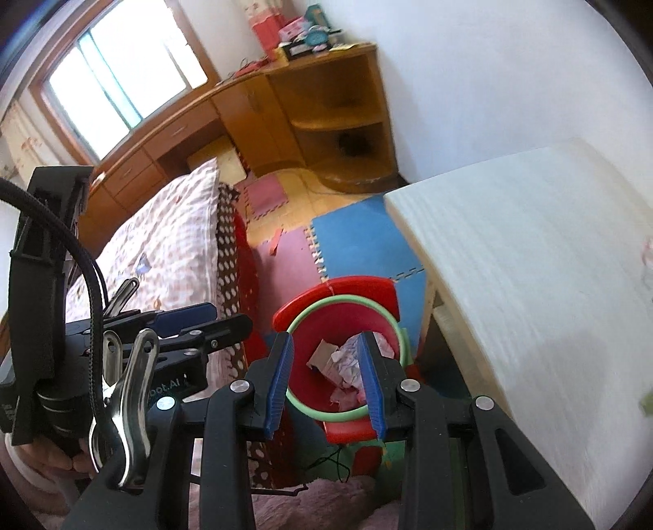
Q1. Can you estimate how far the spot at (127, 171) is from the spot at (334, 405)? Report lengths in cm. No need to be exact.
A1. Approx. 207 cm

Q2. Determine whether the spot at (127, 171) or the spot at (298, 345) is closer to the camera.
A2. The spot at (298, 345)

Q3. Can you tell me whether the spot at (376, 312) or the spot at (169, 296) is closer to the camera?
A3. The spot at (376, 312)

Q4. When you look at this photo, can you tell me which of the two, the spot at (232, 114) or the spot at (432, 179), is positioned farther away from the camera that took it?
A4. The spot at (232, 114)

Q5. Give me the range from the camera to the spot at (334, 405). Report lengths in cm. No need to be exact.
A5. Approx. 59 cm

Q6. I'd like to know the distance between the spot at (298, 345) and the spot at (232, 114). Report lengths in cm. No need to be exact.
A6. Approx. 155 cm

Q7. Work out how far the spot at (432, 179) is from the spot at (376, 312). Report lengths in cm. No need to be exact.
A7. Approx. 31 cm

